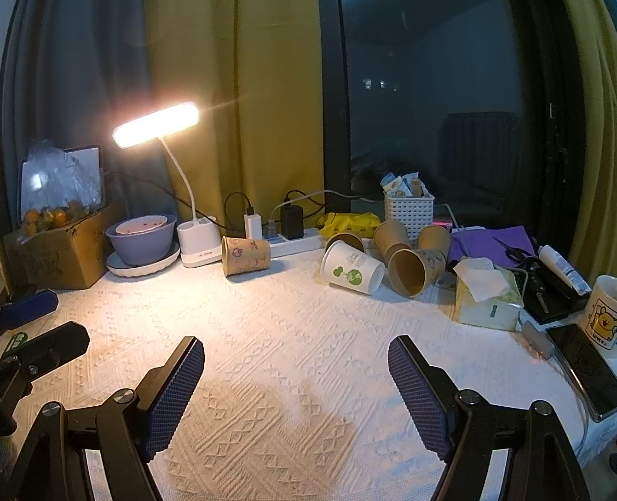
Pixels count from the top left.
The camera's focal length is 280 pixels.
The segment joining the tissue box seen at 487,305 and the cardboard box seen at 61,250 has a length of 71.7 cm.
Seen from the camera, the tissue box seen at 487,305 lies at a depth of 30.6 cm.
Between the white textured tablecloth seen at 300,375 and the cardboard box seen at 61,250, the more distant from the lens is the cardboard box.
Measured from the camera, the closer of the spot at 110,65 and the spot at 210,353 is the spot at 210,353.
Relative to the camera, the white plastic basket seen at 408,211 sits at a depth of 55.3 cm.
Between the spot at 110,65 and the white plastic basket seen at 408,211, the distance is 77.9 cm.
